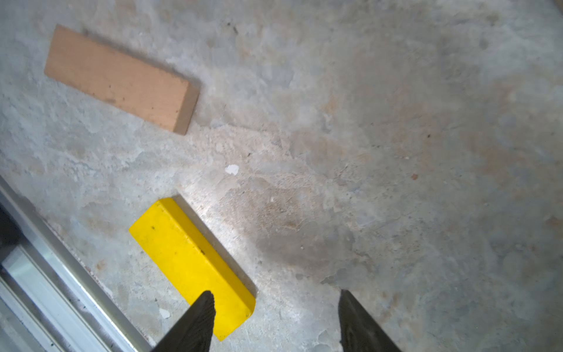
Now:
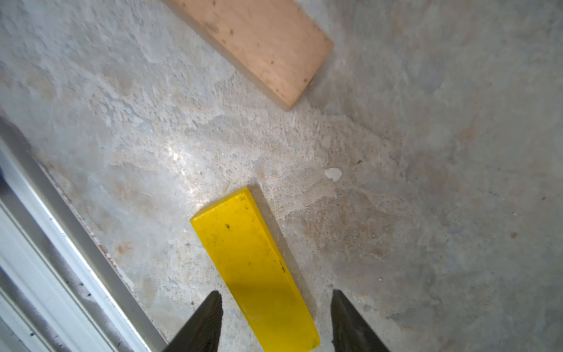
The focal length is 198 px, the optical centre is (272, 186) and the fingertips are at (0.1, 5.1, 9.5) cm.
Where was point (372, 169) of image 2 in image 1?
[261, 156]
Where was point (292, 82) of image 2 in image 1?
[168, 115]
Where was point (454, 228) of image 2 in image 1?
[352, 186]
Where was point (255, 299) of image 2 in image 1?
[187, 282]
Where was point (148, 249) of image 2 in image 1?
[116, 262]
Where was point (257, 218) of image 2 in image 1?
[172, 216]
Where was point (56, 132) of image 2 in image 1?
[48, 194]
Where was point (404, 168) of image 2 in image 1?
[287, 148]
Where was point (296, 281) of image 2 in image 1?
[229, 264]
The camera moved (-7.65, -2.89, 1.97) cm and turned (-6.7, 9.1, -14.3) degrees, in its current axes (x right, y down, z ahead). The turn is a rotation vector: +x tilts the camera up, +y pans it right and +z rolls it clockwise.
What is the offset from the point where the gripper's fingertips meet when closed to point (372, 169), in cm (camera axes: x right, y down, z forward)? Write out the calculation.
Same point in image 1: (261, 156)
Lens distortion: small
Corrected for the turn = (261, 156) rotated by (6.7, -9.1, 14.3) degrees = (240, 125)
Parallax in x = 240 - 372 = -132 px
Pixels from centre = 240 - 272 = -32 px
Depth = (focal length * move right - pixels from centre * move ahead) / parallax = (198 * (-7.65) - (-32) * 1.97) / (-132) = (-1514.7 - (-63.04)) / (-132) = -1451.66 / (-132) = 11.0 cm
Right of the camera = (x - centre x) * depth / focal length = (372 - 272) * 11.0 / 198 = 5.6 cm
Down from the camera = (y - centre y) * depth / focal length = (169 - 186) * 11.0 / 198 = -0.9 cm
Offset = (right, down, depth) - fingertips = (5.6, -0.9, 11.0) - (0.1, 5.1, 9.5) = (5.5, -6.0, 1.5) cm
Between the fingers? no
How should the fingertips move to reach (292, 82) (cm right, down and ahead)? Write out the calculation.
Same point in image 1: (168, 115)
Lens distortion: small
Corrected for the turn = (168, 115) rotated by (6.7, -9.1, 14.3) degrees = (144, 46)
Parallax in x = 144 - 292 = -148 px
Pixels from centre = 144 - 272 = -128 px
Depth = (focal length * move right - pixels from centre * move ahead) / parallax = (198 * (-7.65) - (-128) * 1.97) / (-148) = (-1514.7 - (-252.16)) / (-148) = -1262.54 / (-148) = 8.5 cm
Right of the camera: about 0.9 cm
Down from the camera: about -4.2 cm
Offset = (right, down, depth) - fingertips = (0.9, -4.2, 8.5) - (0.1, 5.1, 9.5) = (0.8, -9.3, -1.0) cm
Between the fingers? no
